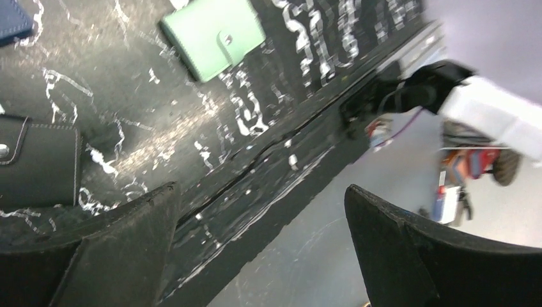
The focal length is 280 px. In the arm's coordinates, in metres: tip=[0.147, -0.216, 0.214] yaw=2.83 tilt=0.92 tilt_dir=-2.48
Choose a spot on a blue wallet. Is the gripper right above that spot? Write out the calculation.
Blue wallet: at (16, 20)
Where the gripper would land: (156, 147)
Error right in the picture: about -0.106 m
Error up in the picture: about 0.112 m
Picture right, in the arm's axes = (cos(yaw), sin(yaw)) = (cos(2.83), sin(2.83)) = (-0.952, 0.307)
Picture up, in the arm's axes = (-sin(yaw), cos(yaw)) = (-0.307, -0.952)
Move = error right * picture right + error up * picture up = -0.106 * (-0.952, 0.307) + 0.112 * (-0.307, -0.952) = (0.067, -0.139) m
Target = tip + move = (0.147, -0.216) + (0.067, -0.139) = (0.214, -0.355) m
Length of the move = sqrt(0.067^2 + (-0.139)^2) = 0.154 m
Lined up (within 0.02 m)? 0.154 >= 0.02, so no
